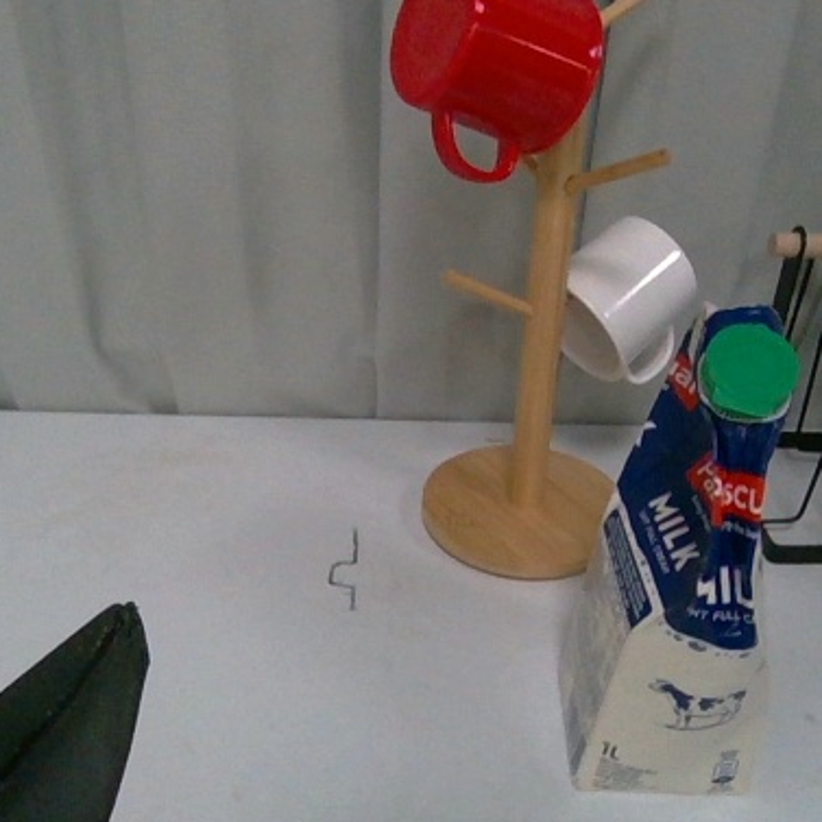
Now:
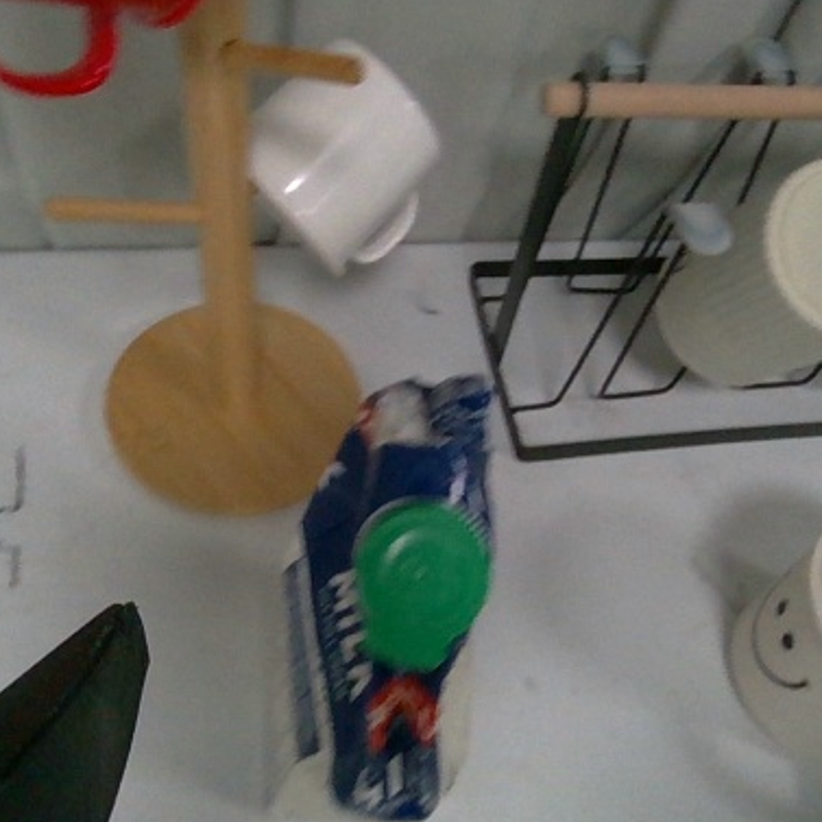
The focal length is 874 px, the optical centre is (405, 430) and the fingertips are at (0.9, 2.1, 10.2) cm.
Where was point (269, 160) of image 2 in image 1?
[581, 279]
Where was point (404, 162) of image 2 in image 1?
[674, 287]
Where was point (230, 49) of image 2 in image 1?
[572, 179]
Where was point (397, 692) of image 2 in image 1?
[730, 487]
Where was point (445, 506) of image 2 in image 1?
[764, 326]
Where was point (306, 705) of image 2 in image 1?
[635, 588]
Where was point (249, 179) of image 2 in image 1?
[567, 290]
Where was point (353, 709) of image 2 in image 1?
[678, 576]
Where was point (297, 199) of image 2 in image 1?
[600, 303]
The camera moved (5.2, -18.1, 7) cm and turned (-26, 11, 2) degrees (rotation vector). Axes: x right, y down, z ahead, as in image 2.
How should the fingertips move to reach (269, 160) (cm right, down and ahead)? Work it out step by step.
Same point in image 1: (581, 279)
Lens distortion: small
Corrected for the turn = (581, 279) rotated by (26, -11, -2) degrees = (412, -197)
Parallax in y = -197 - 160 = -357 px
Pixels from centre = -197 - 430 = -627 px
Depth = (focal length × move down - pixels from centre × move ahead) / parallax = (874 × (-18.1) - (-627) × 7) / (-357) = (-15819.4 - (-4389)) / (-357) = -11430.4 / (-357) = 32.0 cm
Right of the camera = (x - centre x) × depth / focal length = (269 - 405) × 32.0 / 874 = -5.0 cm
Down from the camera = (y - centre y) × depth / focal length = (160 - 430) × 32.0 / 874 = -9.9 cm
Offset = (right, down, depth) - fingertips = (-5.0, -9.9, 32.0) - (0.9, 2.1, 10.2) = (-5.9, -12.0, 21.8) cm
If I closed now, would that point be between the fingertips? no
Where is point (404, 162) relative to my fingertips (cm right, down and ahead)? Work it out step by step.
Same point in image 1: (674, 287)
Lens distortion: small
Corrected for the turn = (674, 287) rotated by (26, -11, -2) degrees = (518, -180)
Parallax in y = -180 - 162 = -342 px
Pixels from centre = -180 - 430 = -610 px
Depth = (focal length × move down - pixels from centre × move ahead) / parallax = (874 × (-18.1) - (-610) × 7) / (-342) = (-15819.4 - (-4270)) / (-342) = -11549.4 / (-342) = 33.8 cm
Right of the camera = (x - centre x) × depth / focal length = (404 - 405) × 33.8 / 874 = 0.0 cm
Down from the camera = (y - centre y) × depth / focal length = (162 - 430) × 33.8 / 874 = -10.4 cm
Offset = (right, down, depth) - fingertips = (0.0, -10.4, 33.8) - (0.9, 2.1, 10.2) = (-0.9, -12.5, 23.6) cm
If I closed now, would that point be between the fingertips? no
